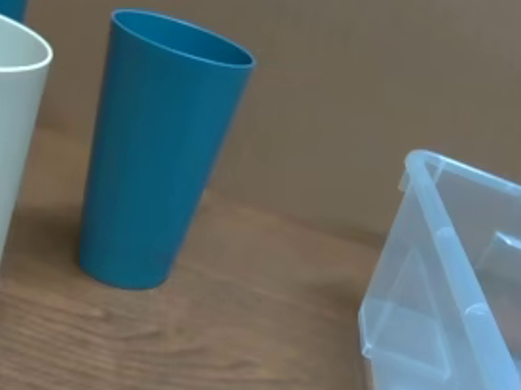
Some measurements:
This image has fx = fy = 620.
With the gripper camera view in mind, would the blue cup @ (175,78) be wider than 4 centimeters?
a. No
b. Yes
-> b. Yes
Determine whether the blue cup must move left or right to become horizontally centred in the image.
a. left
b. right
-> b. right
